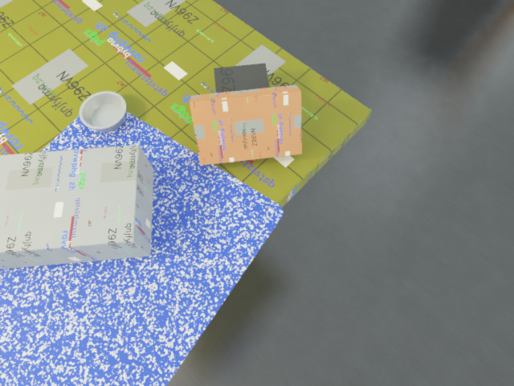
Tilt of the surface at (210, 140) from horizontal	55 deg
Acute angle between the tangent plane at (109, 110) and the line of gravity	90 deg
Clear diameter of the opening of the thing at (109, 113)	5 cm
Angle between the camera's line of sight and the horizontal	66 deg
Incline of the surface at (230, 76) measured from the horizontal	0 deg
